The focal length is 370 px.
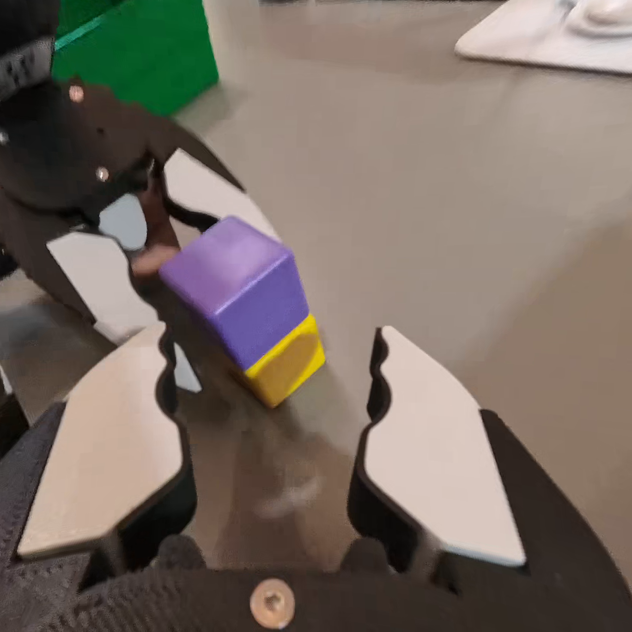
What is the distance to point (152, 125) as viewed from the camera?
0.618 ft

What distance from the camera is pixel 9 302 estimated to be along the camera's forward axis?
0.28 m

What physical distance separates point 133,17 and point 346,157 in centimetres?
25.6

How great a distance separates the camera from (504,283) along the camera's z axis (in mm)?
219

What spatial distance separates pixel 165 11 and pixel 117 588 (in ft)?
1.63

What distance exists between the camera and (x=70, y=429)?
2.93 inches

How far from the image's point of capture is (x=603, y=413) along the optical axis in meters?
0.17

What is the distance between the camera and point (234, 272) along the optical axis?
0.14 meters

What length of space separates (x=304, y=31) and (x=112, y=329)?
1.693 ft

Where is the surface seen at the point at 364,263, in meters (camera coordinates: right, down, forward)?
(0.028, -0.032, 0.246)

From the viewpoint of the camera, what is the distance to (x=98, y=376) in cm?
9.1

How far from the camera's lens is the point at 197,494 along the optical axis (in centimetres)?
16.9

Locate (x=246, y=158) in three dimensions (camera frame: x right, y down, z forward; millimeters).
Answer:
(-68, -143, 351)

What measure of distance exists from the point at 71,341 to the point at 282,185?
0.20m

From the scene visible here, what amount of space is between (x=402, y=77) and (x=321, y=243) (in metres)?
0.23

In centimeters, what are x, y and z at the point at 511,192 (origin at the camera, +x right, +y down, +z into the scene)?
(12.2, -7.7, 26.3)

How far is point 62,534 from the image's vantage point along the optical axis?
0.178 feet
